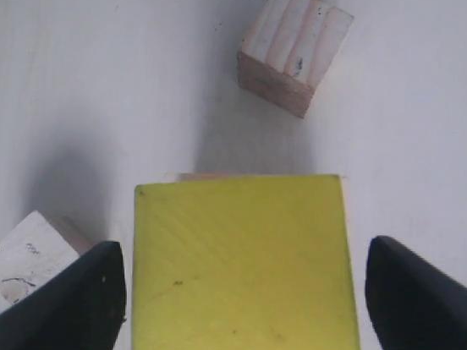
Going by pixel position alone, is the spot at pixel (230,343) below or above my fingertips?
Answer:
Below
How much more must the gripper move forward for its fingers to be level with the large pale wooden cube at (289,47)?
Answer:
About 13.8 centimeters
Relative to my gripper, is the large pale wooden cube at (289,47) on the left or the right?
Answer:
Right
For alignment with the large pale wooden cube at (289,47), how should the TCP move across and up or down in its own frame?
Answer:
Right by 2.7 centimeters and up by 4.7 centimeters
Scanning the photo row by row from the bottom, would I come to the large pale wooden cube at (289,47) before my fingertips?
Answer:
No
